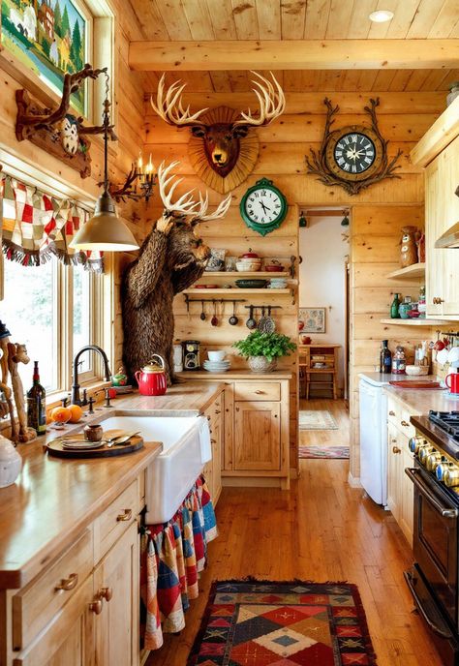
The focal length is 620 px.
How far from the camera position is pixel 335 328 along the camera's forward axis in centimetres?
1068

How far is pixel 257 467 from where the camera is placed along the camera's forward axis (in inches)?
192

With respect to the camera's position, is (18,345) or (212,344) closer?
(18,345)

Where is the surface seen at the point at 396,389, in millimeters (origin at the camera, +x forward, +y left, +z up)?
(4105, -1115, -378)

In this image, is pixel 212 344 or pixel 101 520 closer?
pixel 101 520

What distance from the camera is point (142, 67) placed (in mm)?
4340

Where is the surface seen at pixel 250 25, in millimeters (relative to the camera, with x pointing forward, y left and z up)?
(4133, -140, 2066)

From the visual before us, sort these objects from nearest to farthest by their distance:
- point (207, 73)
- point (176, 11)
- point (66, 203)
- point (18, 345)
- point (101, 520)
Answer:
point (101, 520) < point (18, 345) < point (66, 203) < point (176, 11) < point (207, 73)

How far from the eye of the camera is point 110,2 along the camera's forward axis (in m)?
3.65

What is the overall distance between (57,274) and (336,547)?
90.3 inches

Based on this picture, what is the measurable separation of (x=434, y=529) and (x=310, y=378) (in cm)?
783

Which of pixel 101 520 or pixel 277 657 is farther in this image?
pixel 277 657

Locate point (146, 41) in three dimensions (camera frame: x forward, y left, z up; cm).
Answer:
(433, 58, 205)

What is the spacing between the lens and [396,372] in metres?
4.86

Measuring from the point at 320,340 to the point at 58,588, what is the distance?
9554 mm

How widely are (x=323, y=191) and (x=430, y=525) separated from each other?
3.18m

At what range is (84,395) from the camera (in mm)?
3082

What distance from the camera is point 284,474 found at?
4.88m

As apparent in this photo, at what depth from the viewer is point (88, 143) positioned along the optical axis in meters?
3.20

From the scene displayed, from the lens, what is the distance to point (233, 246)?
514 centimetres

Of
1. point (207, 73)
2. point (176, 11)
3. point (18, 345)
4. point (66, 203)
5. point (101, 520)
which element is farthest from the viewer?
point (207, 73)

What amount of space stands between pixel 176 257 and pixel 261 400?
4.54 ft

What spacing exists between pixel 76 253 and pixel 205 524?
1623 millimetres
